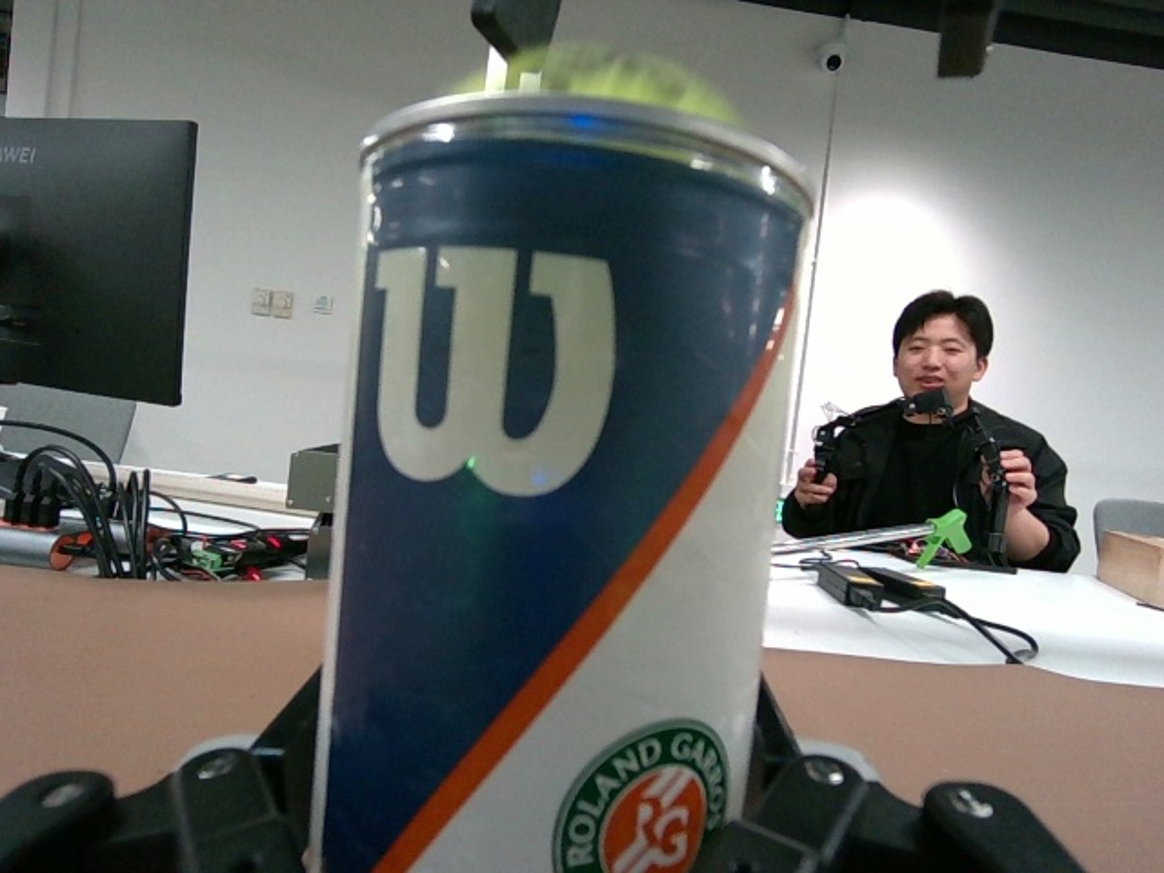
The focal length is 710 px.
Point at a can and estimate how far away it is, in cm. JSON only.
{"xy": [571, 381], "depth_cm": 8.6}
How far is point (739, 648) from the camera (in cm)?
10.1
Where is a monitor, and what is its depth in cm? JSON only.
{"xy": [95, 190], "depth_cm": 78.8}
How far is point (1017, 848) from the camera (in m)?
0.090
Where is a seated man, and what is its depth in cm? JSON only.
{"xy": [906, 464], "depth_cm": 142.2}
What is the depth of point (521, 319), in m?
0.086
